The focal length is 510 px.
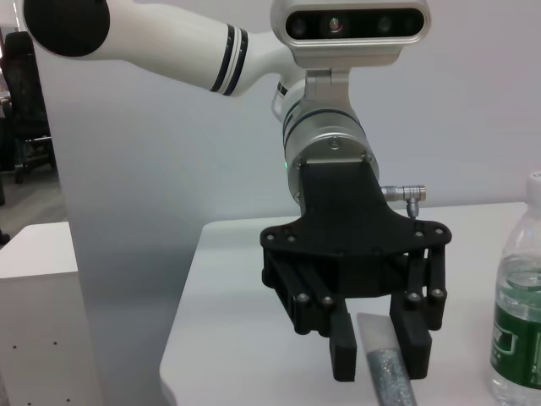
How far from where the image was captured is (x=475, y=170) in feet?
2.750

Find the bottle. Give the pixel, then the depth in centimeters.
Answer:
[520,321], 35.8 centimeters

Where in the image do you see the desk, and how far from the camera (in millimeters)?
(246, 339), 493 millimeters

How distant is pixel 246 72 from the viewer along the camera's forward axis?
483 millimetres

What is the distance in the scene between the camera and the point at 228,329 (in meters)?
0.512

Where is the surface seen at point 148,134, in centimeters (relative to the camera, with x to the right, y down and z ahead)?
(-19.4, -10.7, 78.0)

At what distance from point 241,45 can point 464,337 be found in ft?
1.116

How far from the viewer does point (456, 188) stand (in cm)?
84.5

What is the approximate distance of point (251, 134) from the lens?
0.793m

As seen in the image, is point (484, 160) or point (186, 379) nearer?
point (186, 379)

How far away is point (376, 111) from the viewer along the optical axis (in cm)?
79.6

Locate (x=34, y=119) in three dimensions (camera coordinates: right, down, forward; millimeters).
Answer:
(-1931, -676, 4127)

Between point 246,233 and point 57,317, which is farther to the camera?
point 57,317

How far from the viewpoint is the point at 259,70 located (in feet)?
1.603

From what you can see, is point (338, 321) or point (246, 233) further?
point (246, 233)

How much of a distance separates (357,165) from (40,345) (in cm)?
115.8

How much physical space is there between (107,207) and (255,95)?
29.2cm

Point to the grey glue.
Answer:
(386,364)

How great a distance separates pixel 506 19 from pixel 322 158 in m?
0.581

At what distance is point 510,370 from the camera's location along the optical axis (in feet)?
1.223
